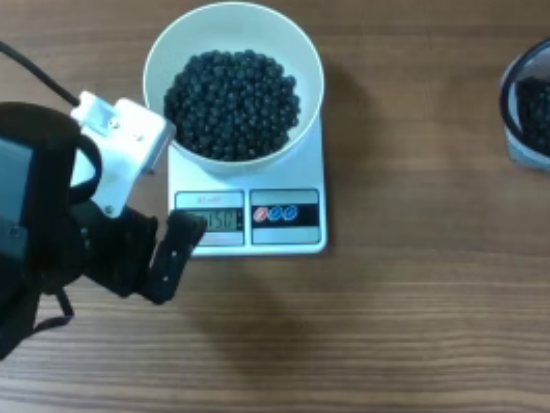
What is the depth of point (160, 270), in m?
0.676
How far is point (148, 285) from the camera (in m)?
0.684
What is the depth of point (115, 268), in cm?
66.9
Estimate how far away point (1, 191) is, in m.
0.540
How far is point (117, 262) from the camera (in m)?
0.667
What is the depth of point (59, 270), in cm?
60.8
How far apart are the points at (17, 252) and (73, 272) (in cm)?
8.1
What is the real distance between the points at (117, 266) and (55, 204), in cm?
10.9
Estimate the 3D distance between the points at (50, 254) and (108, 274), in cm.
8.1
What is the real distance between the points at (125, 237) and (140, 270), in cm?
2.6
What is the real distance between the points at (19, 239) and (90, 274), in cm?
13.8
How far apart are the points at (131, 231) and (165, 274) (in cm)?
4.3
